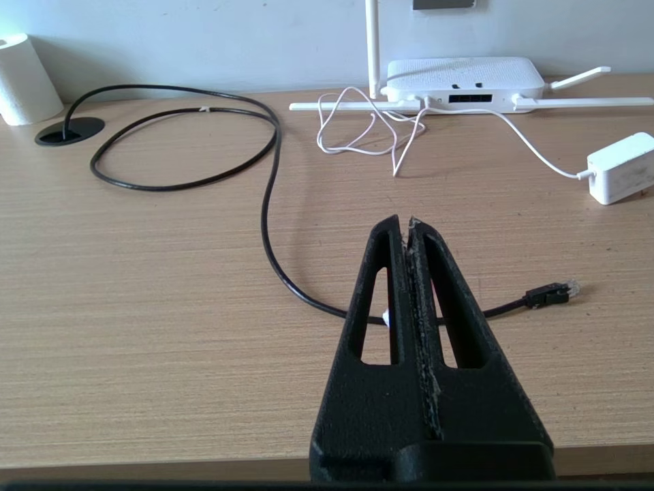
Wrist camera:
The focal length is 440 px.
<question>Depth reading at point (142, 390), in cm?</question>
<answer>Approximately 30.4 cm</answer>
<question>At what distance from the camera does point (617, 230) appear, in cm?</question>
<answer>Approximately 36.1 cm</answer>
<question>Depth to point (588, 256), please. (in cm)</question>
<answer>Approximately 34.2 cm</answer>
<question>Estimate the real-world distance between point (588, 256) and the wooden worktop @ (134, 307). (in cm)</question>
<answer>Approximately 37.1 cm</answer>
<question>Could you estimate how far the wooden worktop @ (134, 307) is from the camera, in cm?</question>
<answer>Approximately 36.7 cm</answer>
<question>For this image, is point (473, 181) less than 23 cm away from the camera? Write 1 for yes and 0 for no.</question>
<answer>0</answer>
